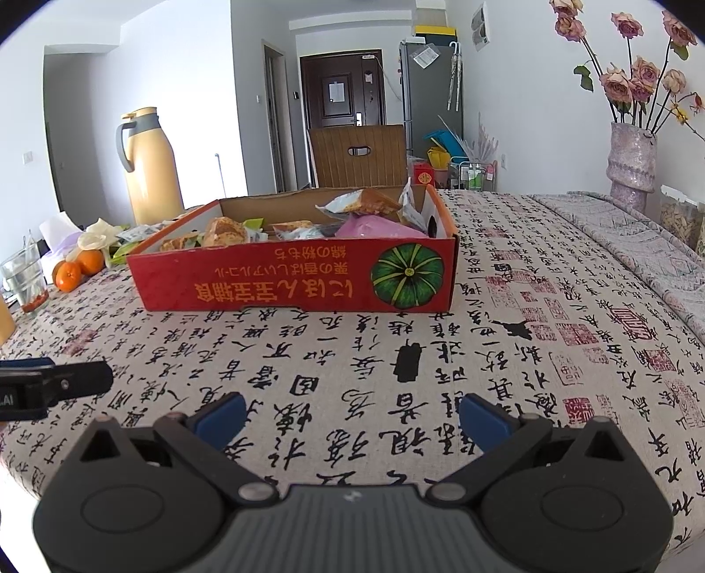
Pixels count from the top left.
The spot at (467, 68) vs the spot at (320, 135), which is nearer the lens?
spot at (320, 135)
Say the depth of the spot at (263, 313). I need it in cm. Leave out the unit.
29.5
Need to know if the spot at (176, 132) is further from the camera than the spot at (453, 237). (Y/N)
Y
